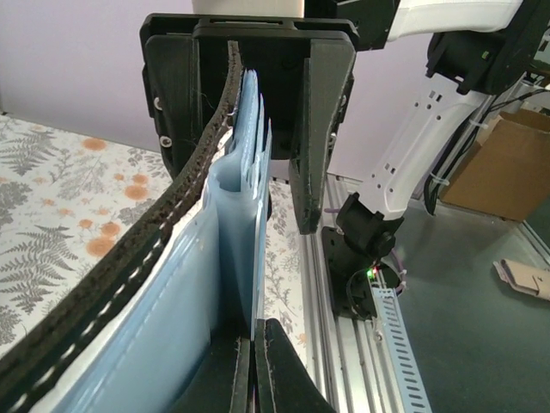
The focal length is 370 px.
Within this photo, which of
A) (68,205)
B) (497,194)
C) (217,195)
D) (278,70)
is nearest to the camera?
(217,195)

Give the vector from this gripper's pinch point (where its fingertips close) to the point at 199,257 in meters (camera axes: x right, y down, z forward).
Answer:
(-0.011, -0.023, -0.017)

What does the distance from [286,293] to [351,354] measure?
0.410 ft

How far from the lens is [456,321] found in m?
0.640

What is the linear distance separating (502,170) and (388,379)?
0.611 m

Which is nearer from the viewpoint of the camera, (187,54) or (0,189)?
(187,54)

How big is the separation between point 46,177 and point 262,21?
1.949 feet

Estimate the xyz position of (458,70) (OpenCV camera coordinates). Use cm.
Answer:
(20.6, -15.3, 43.4)

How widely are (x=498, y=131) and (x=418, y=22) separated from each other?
2.064 feet

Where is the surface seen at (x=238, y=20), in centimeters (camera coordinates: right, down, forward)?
(-1.8, -9.0, 17.8)

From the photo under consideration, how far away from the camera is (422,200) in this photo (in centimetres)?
93.1

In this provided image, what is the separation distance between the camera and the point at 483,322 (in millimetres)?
658

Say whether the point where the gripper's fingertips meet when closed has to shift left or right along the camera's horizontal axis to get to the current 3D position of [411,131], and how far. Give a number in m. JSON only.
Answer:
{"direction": "right", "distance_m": 0.179}

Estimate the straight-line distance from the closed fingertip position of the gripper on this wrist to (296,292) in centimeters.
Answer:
50.5

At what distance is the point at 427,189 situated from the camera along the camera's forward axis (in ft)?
2.880

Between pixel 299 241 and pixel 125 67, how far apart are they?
498mm

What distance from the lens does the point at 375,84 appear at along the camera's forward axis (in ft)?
2.564

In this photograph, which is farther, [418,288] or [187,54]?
[418,288]

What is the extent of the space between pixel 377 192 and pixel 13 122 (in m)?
0.715

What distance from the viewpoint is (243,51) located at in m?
0.162

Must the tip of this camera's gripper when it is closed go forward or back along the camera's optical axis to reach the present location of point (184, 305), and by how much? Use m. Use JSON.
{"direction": "back", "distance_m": 0.022}

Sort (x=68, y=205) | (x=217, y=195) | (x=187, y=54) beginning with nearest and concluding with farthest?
(x=217, y=195) < (x=187, y=54) < (x=68, y=205)

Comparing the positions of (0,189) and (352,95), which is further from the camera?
(352,95)

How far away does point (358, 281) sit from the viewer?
624 millimetres

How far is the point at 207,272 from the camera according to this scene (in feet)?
0.271

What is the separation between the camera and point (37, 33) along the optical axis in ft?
2.286

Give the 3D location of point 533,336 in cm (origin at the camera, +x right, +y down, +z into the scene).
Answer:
(44.1, 22.3, 66.8)
